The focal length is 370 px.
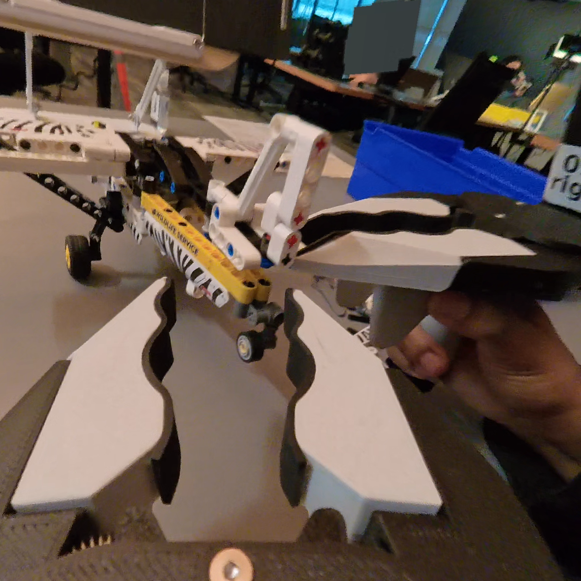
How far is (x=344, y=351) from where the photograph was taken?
0.100 metres

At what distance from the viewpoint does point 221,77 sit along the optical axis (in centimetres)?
493.3

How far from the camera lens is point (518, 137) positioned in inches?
142.93

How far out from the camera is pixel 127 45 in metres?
0.393

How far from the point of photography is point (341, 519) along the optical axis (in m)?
0.059

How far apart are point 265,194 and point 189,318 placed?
0.287 metres

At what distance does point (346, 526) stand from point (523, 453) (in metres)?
0.226

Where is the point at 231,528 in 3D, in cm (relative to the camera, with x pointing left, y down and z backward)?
(2.7, 10.9, -15.7)

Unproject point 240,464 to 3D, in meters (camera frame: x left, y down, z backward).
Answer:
(0.027, 0.092, -0.183)

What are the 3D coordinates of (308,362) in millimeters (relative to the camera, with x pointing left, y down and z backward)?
(-4, 20, -98)

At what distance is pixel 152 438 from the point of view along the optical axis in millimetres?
68

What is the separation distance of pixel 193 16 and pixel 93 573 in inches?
20.64

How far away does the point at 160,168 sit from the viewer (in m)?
0.196

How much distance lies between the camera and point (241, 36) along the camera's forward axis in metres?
0.472

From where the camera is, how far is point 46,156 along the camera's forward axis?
0.594 ft

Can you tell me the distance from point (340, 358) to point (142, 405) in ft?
0.166

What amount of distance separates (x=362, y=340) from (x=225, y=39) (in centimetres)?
39.8
